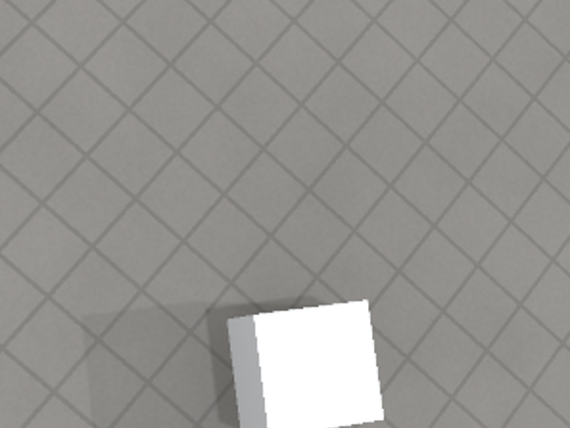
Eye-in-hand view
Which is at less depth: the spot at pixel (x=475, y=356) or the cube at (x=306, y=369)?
The cube at (x=306, y=369)

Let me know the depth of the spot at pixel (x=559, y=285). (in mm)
Roughly 215 mm

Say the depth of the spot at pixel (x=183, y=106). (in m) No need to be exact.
Roughly 0.20 m

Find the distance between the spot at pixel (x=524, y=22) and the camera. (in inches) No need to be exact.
Roughly 9 in

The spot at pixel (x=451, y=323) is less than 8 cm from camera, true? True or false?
False

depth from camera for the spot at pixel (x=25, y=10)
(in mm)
Roughly 194 mm

